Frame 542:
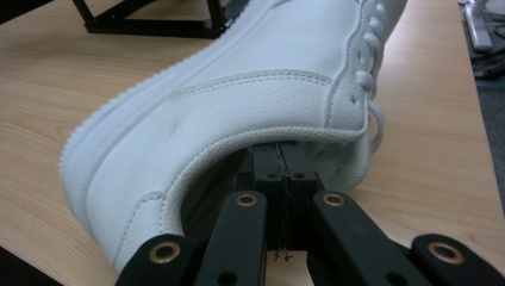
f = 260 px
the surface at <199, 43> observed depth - 14 inches
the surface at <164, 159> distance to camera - 3 inches
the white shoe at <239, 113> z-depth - 4 inches
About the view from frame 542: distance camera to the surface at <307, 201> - 3 inches
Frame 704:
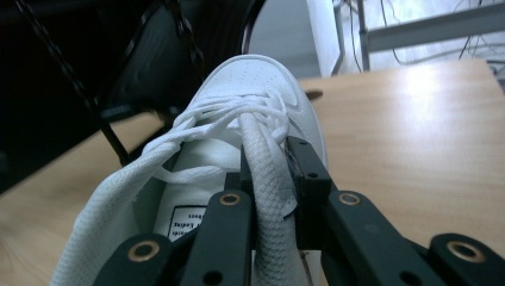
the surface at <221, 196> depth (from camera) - 3 inches
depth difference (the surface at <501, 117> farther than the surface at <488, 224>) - 3 inches
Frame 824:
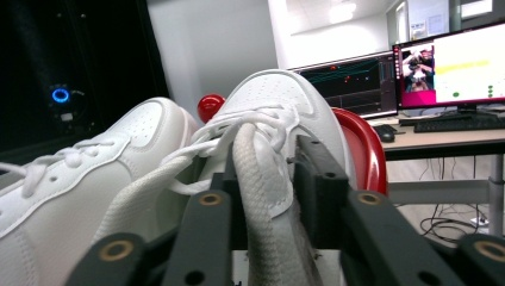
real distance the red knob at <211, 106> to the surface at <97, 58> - 50 inches
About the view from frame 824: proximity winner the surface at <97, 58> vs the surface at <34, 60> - the surface at <34, 60>
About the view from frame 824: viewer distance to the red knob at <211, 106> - 10 inches
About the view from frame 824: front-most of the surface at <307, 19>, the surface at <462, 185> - the surface at <462, 185>
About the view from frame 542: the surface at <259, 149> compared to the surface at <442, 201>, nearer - the surface at <259, 149>
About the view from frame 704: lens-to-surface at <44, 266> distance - 12 inches
